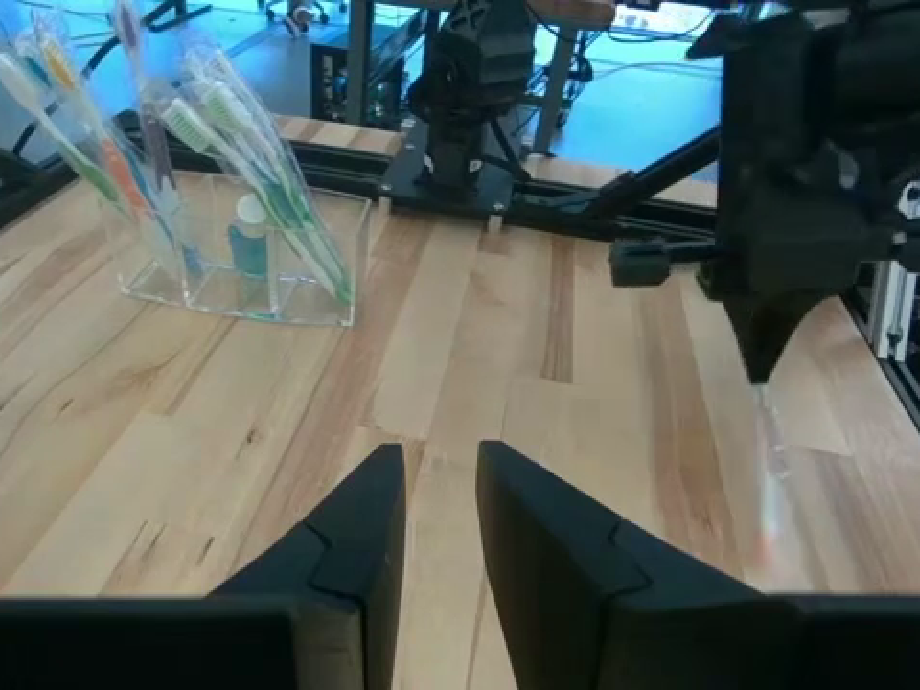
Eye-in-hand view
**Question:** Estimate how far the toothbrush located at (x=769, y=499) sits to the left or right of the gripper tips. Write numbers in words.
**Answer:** Twenty-one centimetres to the right.

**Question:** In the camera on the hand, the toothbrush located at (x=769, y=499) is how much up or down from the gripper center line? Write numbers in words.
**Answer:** Fifteen centimetres down.

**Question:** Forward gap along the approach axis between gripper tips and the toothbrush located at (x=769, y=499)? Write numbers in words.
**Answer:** Twenty-one centimetres.

